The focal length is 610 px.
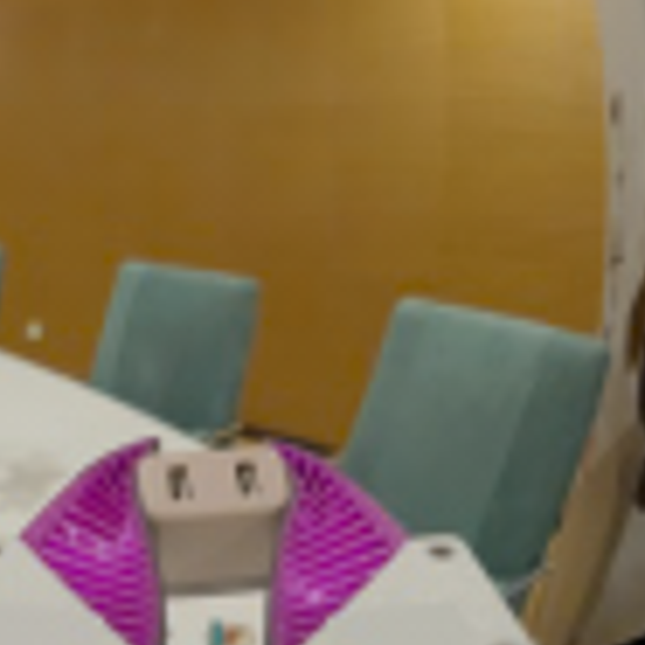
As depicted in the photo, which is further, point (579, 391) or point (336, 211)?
point (336, 211)

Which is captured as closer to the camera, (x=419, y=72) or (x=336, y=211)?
(x=419, y=72)

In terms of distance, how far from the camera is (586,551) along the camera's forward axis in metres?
1.151

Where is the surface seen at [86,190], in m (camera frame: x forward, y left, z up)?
(3.185, 1.323, 0.725)

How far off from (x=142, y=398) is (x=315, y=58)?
1.771 meters

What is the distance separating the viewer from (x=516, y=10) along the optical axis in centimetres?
208.7

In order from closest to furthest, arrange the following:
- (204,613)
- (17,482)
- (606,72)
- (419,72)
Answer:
(204,613), (17,482), (606,72), (419,72)

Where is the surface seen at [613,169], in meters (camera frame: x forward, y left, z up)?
(1.184, -0.648, 0.296)

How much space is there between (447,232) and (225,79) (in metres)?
1.356

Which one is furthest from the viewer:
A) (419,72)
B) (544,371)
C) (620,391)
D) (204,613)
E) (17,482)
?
(419,72)

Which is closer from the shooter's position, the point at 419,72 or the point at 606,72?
the point at 606,72

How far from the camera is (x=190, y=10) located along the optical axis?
283.5cm

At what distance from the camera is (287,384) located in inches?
111.22

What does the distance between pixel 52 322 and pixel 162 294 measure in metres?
2.066

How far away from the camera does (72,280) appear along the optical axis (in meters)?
3.269

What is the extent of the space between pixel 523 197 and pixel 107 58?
93.23 inches

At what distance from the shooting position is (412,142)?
2.403m

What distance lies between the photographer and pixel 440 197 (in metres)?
2.374

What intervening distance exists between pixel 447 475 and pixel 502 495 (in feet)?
0.406

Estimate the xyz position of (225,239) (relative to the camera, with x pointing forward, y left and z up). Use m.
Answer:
(2.914, 0.469, 0.402)

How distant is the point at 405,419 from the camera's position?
3.677ft

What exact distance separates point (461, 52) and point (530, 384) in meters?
1.771

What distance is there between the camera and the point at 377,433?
1.168 meters
